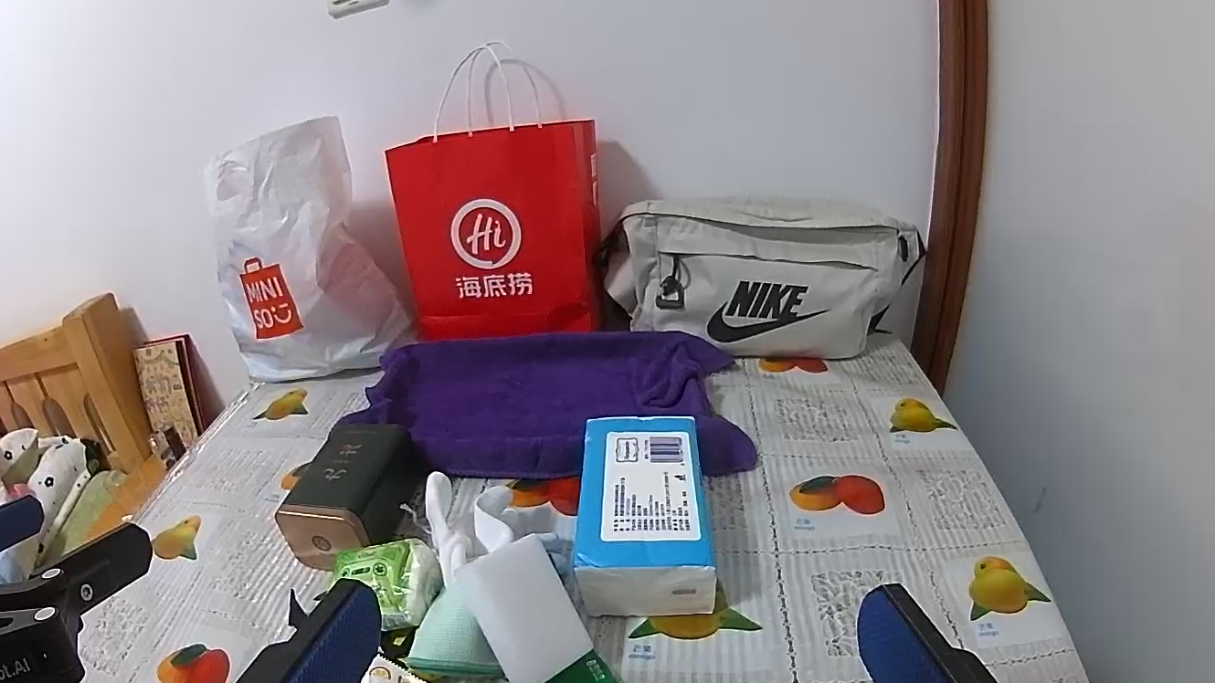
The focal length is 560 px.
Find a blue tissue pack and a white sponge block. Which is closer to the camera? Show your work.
Blue tissue pack: pixel (641, 542), depth: about 35.0 cm
White sponge block: pixel (514, 592), depth: about 31.0 cm
Comparison: 31.0 < 35.0
Answer: white sponge block
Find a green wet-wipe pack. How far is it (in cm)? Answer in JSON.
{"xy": [403, 571], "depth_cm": 33.0}
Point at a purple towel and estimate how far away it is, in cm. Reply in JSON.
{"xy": [483, 406], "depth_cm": 58.6}
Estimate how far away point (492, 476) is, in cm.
48.9
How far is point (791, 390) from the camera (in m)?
0.598
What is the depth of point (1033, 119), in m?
0.452
